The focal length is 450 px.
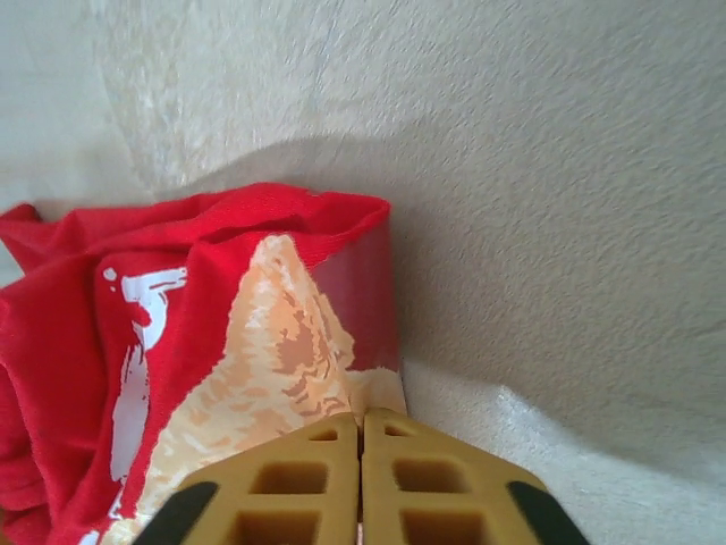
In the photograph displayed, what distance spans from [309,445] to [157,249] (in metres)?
0.102

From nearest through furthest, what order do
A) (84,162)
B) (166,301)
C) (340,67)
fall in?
1. (340,67)
2. (166,301)
3. (84,162)

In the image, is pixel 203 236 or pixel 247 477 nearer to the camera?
pixel 247 477

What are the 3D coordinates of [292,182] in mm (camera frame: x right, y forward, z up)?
(-17, 115, 22)

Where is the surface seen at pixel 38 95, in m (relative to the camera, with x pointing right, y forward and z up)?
(-0.156, 0.214, 0.084)

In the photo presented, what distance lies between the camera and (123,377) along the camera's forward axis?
16.4 cm

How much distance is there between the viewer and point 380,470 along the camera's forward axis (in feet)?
0.221

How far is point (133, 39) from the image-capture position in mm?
141

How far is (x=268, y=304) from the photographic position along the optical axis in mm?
111

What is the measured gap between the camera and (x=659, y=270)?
0.067 metres

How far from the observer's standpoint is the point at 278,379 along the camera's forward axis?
0.113 m

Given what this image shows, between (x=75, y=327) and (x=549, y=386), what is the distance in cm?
16.3

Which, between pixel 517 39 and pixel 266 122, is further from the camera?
pixel 266 122

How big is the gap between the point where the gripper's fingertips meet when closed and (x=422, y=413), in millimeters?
24

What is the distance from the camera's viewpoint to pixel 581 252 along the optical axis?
73 millimetres

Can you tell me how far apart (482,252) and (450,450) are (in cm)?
3.6

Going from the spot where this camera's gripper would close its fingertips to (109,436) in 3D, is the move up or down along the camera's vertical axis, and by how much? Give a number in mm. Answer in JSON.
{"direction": "down", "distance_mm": 27}

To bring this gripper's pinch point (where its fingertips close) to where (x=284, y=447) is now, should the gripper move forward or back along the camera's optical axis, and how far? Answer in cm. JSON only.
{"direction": "back", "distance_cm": 1.9}

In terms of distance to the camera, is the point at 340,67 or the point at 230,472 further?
the point at 340,67

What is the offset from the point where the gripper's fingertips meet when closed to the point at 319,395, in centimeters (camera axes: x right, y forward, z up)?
(-1.0, 1.2, 0.4)

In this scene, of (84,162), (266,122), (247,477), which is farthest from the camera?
(84,162)

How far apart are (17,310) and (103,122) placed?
78 mm

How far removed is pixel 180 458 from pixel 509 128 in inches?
4.86

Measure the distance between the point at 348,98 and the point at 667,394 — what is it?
8.0cm

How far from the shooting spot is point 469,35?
0.241ft

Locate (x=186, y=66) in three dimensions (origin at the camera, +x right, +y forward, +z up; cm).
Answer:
(-5.0, 12.7, 5.8)

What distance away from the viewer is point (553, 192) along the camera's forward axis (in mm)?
73
